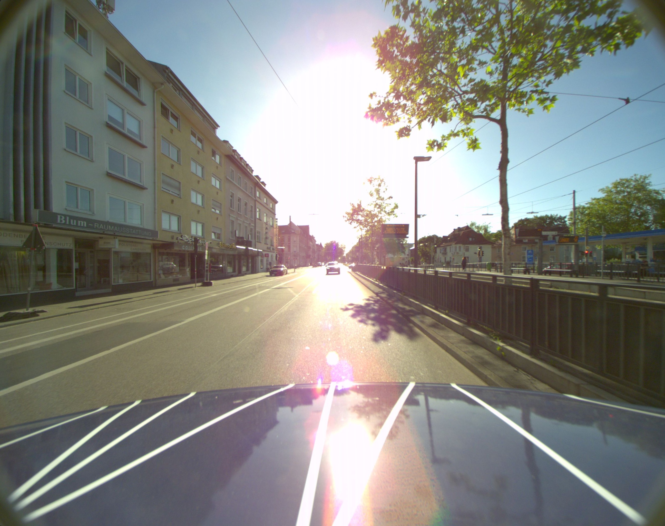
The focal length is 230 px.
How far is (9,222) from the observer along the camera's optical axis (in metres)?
8.96

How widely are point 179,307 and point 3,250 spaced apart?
714cm

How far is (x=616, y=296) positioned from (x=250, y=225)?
117 ft

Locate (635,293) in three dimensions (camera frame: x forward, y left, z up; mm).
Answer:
(9405, -12130, -1121)

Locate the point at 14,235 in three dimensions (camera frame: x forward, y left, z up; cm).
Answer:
(927, 1268, 118)

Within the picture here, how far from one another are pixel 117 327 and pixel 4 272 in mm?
7388

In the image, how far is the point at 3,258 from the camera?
9.46m

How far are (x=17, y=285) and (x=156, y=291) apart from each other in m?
5.52

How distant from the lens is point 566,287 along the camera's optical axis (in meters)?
12.2

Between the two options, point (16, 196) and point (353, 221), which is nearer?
point (16, 196)

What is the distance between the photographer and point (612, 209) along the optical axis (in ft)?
140

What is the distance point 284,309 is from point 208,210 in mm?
19522

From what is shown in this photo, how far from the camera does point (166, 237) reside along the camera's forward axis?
57.5 feet

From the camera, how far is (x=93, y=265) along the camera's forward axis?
13.1 meters

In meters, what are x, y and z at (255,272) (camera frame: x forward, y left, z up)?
(36.91, 12.31, -1.07)

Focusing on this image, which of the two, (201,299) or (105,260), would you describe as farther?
(105,260)

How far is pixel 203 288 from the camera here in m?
17.0

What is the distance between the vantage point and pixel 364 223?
1673 centimetres

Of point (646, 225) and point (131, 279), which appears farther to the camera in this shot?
point (646, 225)

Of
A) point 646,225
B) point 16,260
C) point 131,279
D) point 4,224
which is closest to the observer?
point 4,224

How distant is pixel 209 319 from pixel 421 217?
18.7m

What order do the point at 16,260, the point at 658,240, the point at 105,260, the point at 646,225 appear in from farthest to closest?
the point at 646,225 > the point at 658,240 > the point at 105,260 > the point at 16,260

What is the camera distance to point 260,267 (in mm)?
39125
